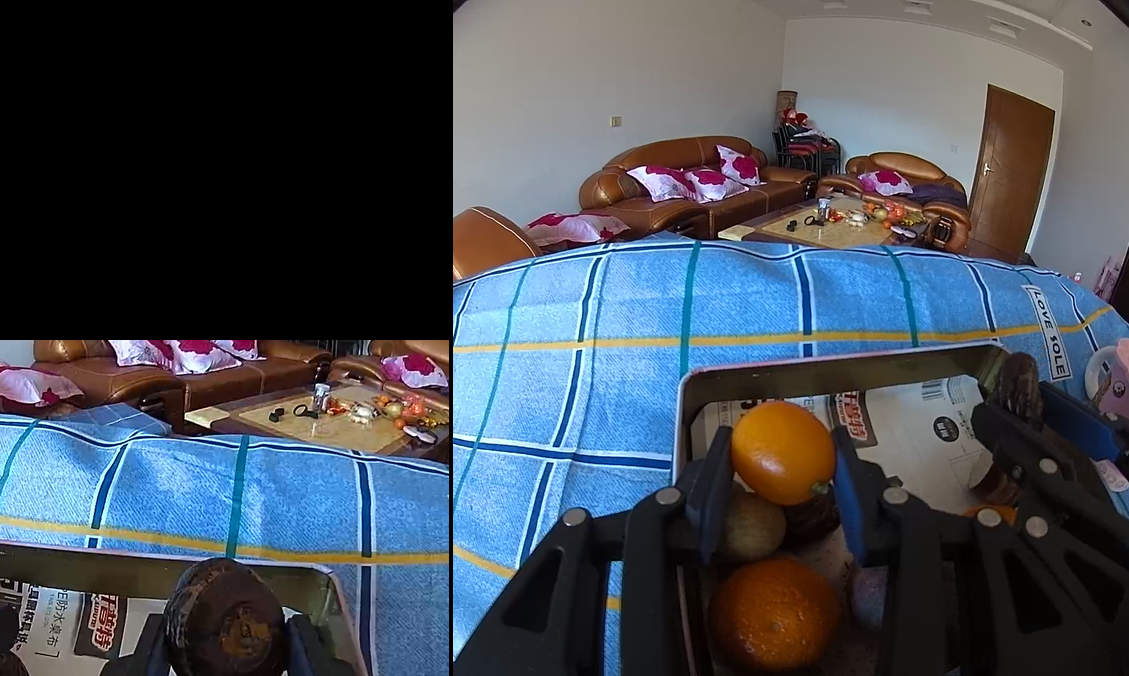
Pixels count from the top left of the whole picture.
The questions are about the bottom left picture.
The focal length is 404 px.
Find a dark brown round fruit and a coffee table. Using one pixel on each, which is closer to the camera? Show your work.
Dark brown round fruit: at (226, 639), depth ≈ 10.7 cm
Coffee table: at (324, 417), depth ≈ 153.3 cm
Compare the depths: 10.7 < 153.3
Closer: dark brown round fruit
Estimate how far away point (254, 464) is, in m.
0.245
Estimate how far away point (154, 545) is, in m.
0.221
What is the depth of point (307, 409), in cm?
156.1
